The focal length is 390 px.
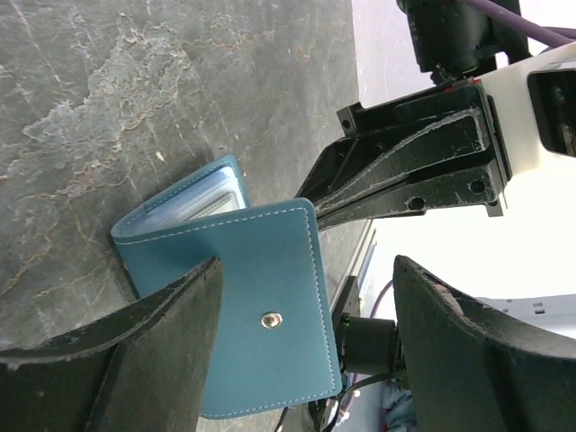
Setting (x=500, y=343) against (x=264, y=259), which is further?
(x=264, y=259)

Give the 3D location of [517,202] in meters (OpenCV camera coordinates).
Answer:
(0.371, -0.021, 0.606)

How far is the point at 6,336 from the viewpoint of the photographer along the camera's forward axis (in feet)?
0.390

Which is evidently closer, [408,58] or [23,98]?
[23,98]

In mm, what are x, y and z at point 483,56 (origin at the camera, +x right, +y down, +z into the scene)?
(126, -103, 242)

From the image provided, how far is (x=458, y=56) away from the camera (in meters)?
0.243

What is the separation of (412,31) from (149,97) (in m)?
0.180

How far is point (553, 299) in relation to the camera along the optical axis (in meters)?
0.362

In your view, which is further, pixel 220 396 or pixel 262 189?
pixel 262 189

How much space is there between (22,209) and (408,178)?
166mm

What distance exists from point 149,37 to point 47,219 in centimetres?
9.2

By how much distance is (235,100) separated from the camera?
0.242 m

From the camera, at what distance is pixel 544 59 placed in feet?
0.567

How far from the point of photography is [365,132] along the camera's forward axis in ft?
0.766

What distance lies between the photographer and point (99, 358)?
6.3 cm

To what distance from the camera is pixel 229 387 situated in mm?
180

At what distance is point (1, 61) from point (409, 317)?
0.469ft

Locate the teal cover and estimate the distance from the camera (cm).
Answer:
(256,289), 16.2 cm
